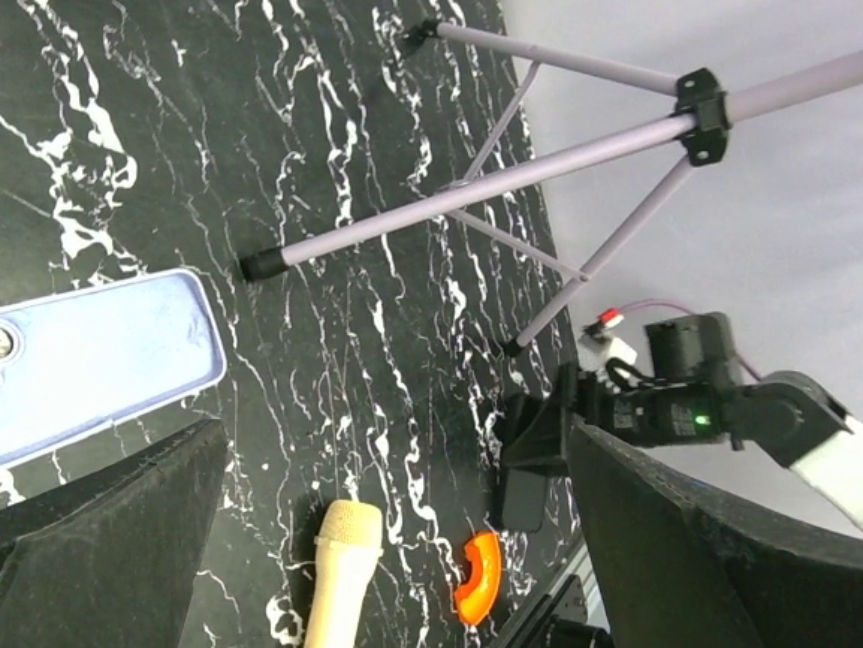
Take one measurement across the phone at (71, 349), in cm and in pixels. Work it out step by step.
True size: about 7.7 cm
Endpoints: (58, 295), (91, 433)
Apparent size = sqrt((91 - 58)^2 + (433 - 295)^2) = 142 px
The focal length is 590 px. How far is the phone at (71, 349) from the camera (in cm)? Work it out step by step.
Depth = focal length * true size / apparent size = 590 * 7.7 / 142 = 32.0 cm
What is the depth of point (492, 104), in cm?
69.9
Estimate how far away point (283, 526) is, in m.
0.415
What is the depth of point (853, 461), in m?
0.454
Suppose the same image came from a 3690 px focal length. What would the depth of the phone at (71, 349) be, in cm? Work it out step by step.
Depth = focal length * true size / apparent size = 3690 * 7.7 / 142 = 200.1 cm
